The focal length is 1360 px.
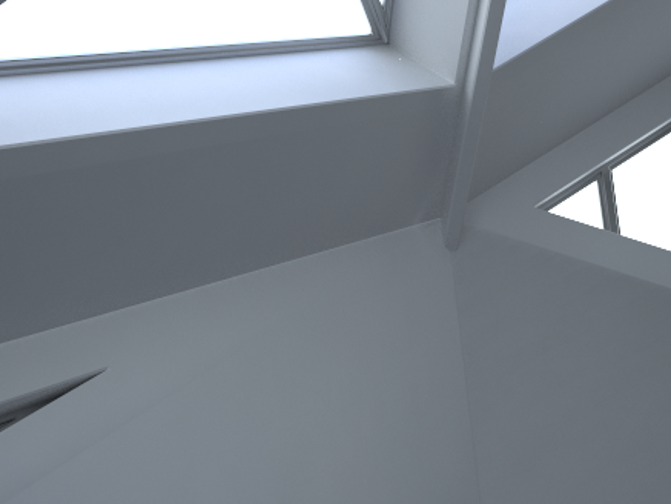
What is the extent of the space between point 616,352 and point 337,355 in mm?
4353

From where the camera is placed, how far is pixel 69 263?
11.7 m

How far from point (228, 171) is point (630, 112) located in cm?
734

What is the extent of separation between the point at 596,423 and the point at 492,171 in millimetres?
3450

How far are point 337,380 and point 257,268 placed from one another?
154 centimetres

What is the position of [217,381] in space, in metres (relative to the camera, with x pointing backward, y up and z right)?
(-13.16, -1.26, -1.14)

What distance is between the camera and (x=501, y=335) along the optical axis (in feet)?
56.0

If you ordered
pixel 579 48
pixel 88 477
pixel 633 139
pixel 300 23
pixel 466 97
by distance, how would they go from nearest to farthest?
pixel 88 477 → pixel 300 23 → pixel 466 97 → pixel 579 48 → pixel 633 139

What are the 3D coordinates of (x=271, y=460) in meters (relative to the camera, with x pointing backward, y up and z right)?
(-13.51, -2.08, -0.64)

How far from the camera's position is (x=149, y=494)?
39.7 ft

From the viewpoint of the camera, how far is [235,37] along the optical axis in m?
13.8

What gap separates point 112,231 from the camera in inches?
470

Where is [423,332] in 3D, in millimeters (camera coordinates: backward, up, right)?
(-16296, -968, 1052)

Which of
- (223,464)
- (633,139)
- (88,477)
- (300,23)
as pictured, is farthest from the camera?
(633,139)

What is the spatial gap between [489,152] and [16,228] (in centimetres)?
760

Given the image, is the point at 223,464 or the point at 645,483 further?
the point at 645,483

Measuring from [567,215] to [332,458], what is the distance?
18.9ft

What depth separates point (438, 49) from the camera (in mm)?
15505

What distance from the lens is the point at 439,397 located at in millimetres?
16265

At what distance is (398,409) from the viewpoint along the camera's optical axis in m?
15.5

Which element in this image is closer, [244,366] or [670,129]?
[244,366]

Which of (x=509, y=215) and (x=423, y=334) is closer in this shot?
(x=423, y=334)

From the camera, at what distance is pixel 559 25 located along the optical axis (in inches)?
642
